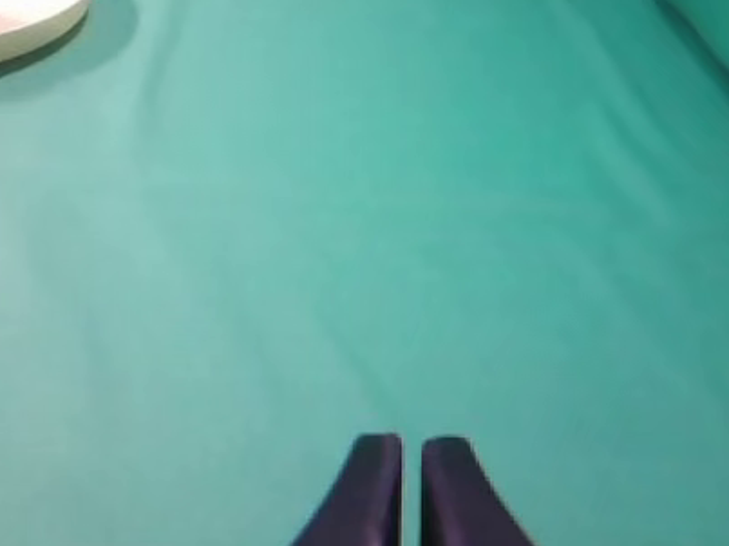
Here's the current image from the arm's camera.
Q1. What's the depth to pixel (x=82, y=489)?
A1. around 28.7 centimetres

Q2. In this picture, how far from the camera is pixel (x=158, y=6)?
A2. around 53.1 centimetres

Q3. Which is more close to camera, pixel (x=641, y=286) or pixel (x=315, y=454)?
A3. pixel (x=315, y=454)

